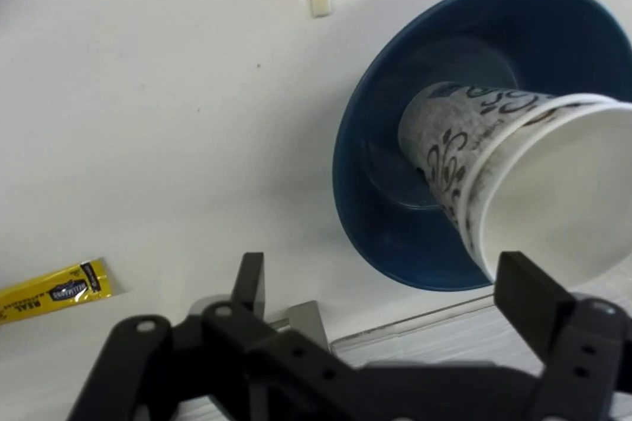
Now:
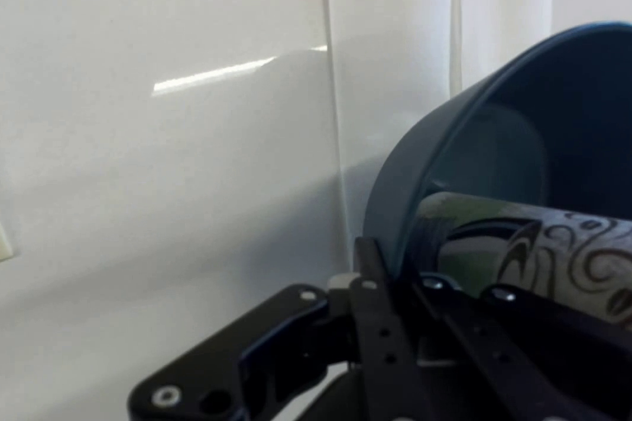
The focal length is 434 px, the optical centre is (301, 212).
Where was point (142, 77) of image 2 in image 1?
out of view
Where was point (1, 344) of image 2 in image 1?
[312, 75]
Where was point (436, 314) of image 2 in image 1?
on the gripper
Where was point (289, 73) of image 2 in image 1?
out of view
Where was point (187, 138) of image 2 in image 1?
out of view
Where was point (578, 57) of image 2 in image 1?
out of view
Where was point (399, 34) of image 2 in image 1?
out of view
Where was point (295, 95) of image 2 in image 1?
out of view
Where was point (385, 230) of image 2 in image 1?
moved
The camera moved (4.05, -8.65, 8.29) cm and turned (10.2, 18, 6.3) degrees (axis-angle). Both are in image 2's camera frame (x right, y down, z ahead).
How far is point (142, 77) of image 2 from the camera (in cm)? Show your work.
Match in image 1: out of view, so can't triangulate
Estimated depth ≈ 17.6 cm
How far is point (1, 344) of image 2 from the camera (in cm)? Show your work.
Match in image 1: (312, 75)
Lens distortion: small
Without the rotation = (312, 75) rotated by (-10.2, -18, -6.3) degrees = (163, 160)
Disparity in y = 160 - 344 = -184 px
Pixels from centre = 160 - 212 = -52 px
Depth = (focal length · move down - pixels from centre · move ahead) / disparity = (434 · (-8.65) - (-52) · 8.29) / (-184) = (-3754.1 - (-431.08)) / (-184) = -3323.02 / (-184) = 18.1 cm
